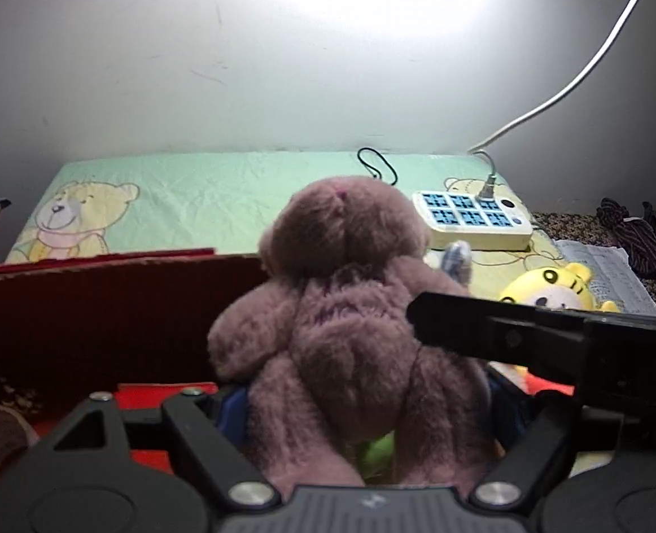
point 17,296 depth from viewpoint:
10 inches
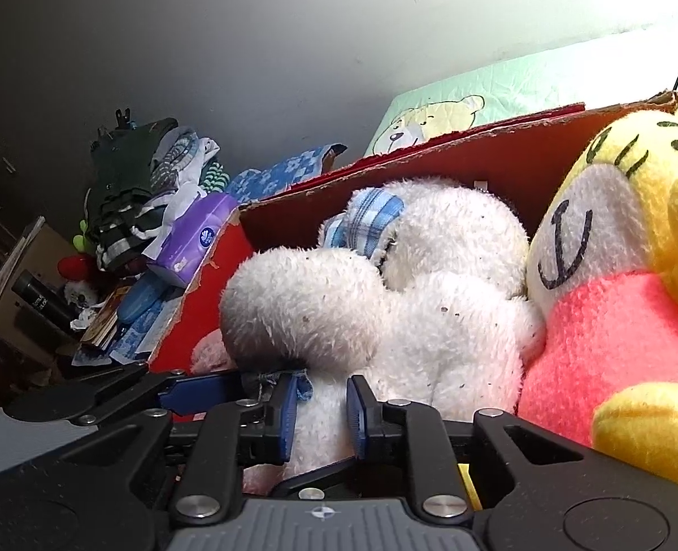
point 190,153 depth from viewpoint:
28 inches
